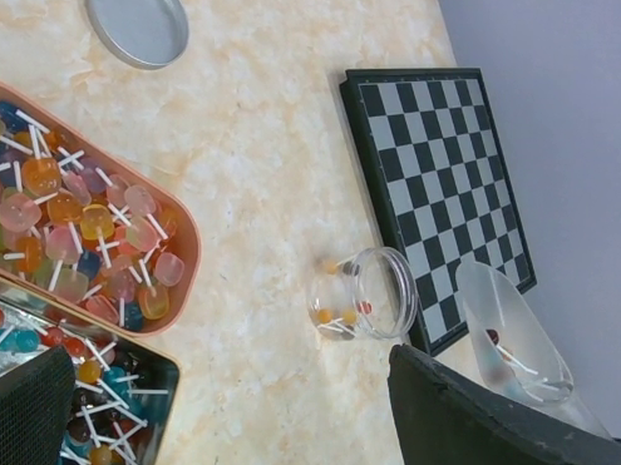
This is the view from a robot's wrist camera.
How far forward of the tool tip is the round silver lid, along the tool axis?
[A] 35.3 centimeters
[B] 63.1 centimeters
[A] 35.3 centimeters
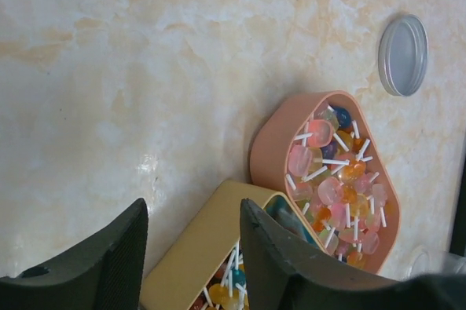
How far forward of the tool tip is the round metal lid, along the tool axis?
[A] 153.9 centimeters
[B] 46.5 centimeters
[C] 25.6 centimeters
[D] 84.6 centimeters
[C] 25.6 centimeters
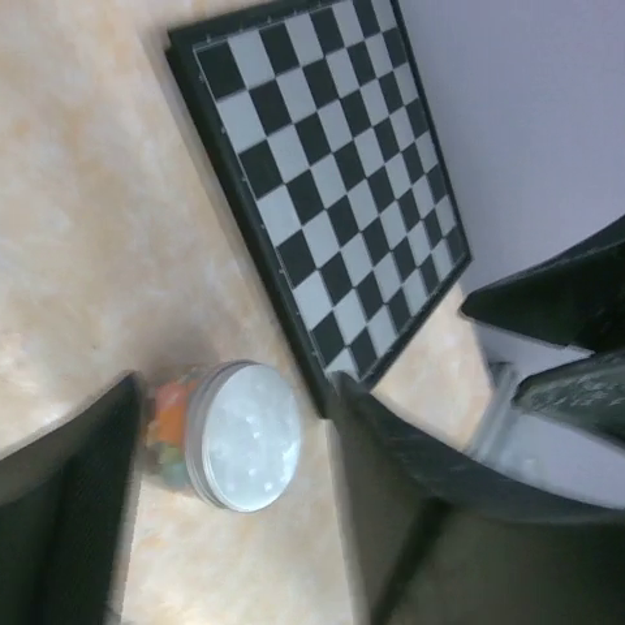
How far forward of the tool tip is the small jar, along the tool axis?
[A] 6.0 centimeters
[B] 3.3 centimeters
[A] 6.0 centimeters
